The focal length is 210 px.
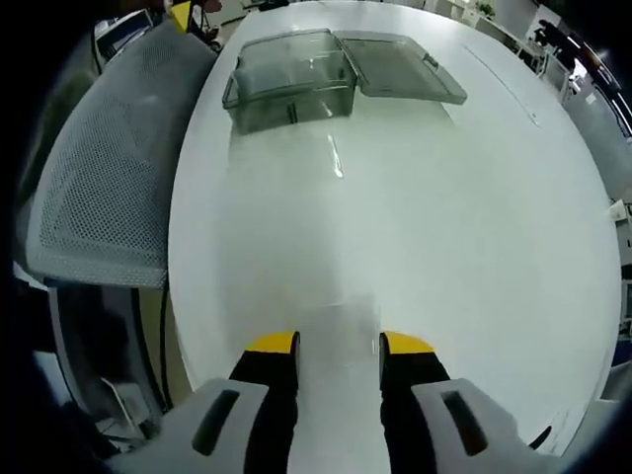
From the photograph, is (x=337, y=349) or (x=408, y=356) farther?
(x=337, y=349)

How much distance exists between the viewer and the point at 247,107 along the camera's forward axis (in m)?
0.135

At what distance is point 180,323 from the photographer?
0.431 feet

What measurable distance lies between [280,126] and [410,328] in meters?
0.205

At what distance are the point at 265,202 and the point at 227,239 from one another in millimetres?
42

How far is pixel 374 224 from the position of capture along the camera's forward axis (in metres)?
0.151

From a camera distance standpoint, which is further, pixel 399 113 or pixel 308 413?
pixel 399 113

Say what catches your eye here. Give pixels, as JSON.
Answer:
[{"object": "clear divider", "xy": [339, 318]}]

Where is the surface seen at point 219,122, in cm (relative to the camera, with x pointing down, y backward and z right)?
(-13.0, -18.0, -12.5)

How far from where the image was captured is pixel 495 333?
12.9cm

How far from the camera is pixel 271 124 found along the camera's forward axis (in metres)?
0.167

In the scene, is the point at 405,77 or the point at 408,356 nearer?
the point at 408,356

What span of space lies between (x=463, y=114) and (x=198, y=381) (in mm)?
400

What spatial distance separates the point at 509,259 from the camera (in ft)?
0.475

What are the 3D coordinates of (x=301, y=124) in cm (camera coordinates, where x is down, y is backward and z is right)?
(-10.9, -17.5, -2.9)

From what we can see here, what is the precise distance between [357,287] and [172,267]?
159 mm

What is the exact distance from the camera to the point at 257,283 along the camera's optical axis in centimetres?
14.1

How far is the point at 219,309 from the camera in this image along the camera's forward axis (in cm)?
13.6
